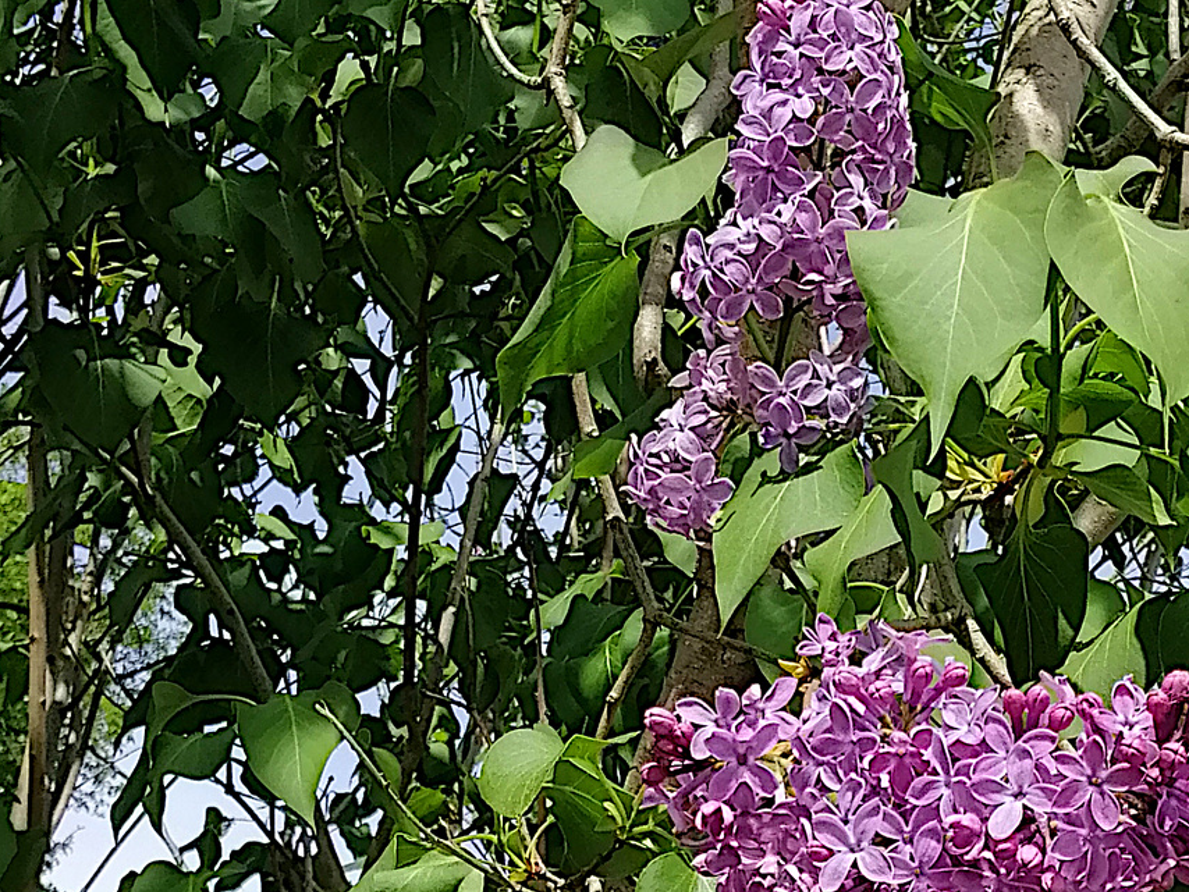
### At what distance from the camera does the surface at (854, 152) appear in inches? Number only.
29.6

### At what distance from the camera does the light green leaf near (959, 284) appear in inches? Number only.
27.3

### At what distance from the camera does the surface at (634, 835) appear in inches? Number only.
32.1

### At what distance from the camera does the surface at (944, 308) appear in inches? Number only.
27.2

